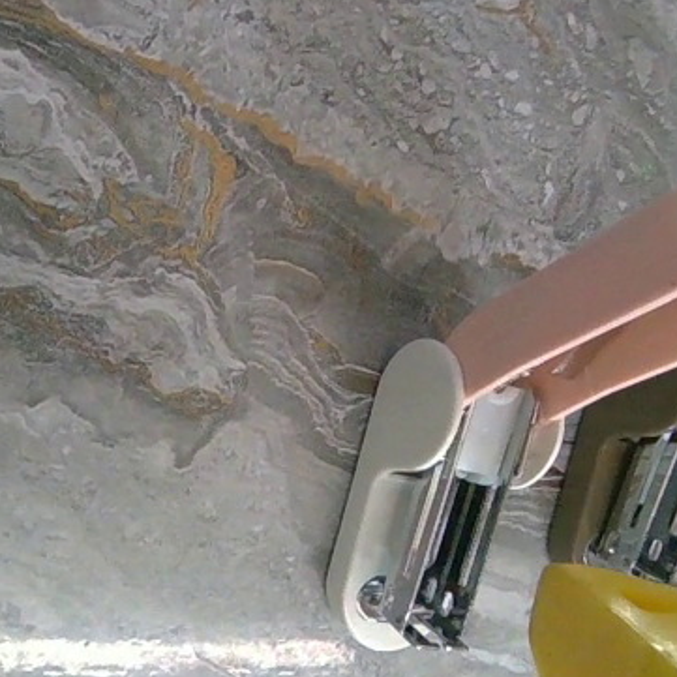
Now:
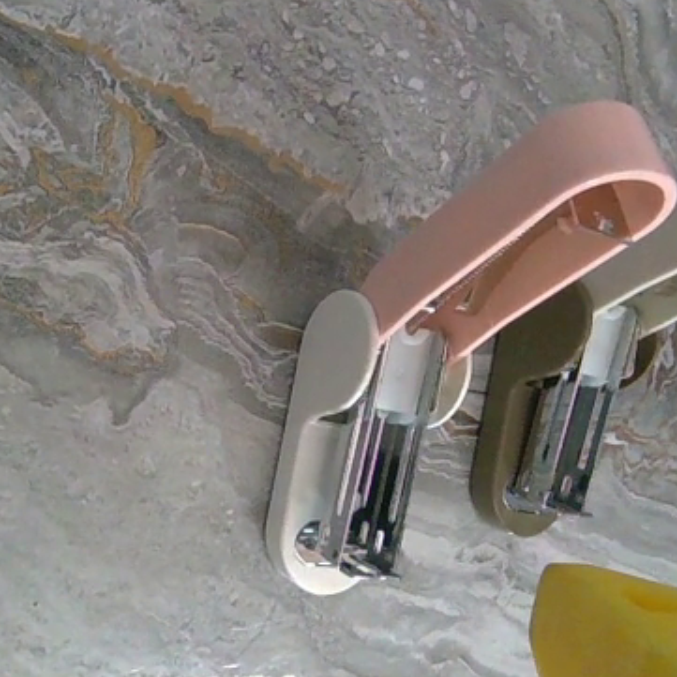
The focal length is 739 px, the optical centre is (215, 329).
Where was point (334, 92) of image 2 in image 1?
[432, 118]
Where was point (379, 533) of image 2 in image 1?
[448, 594]
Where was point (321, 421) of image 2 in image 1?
[394, 475]
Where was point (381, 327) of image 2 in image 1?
[468, 388]
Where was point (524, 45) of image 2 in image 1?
[649, 64]
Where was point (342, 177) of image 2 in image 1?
[434, 210]
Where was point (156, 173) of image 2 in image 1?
[234, 206]
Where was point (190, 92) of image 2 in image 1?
[275, 119]
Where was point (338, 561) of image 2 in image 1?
[403, 625]
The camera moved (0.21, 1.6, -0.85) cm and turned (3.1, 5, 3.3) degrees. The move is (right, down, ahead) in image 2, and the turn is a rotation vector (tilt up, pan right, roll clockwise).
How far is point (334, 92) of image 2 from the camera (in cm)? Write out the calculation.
Same point in image 1: (432, 118)
Lens distortion: small
Without the rotation = (432, 118) rotated by (-3.1, -5, -3.3) degrees = (350, 155)
Parallax in y = 155 - 92 = 63 px
Pixels from centre = 155 - 329 = -174 px
Depth = (focal length * move down - pixels from centre * move ahead) / parallax = (739 * 1.6 - (-174) * (-0.85)) / 63 = (1182.4 - 147.9) / 63 = 1034.5 / 63 = 16.4 cm
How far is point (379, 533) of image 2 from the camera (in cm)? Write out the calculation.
Same point in image 1: (448, 594)
Lens distortion: small
Without the rotation = (448, 594) rotated by (-3.1, -5, -3.3) degrees = (399, 621)
Parallax in y = 621 - 533 = 88 px
Pixels from centre = 621 - 329 = 292 px
Depth = (focal length * move down - pixels from centre * move ahead) / parallax = (739 * 1.6 - 292 * (-0.85)) / 88 = (1182.4 - (-248.2)) / 88 = 1430.6 / 88 = 16.3 cm
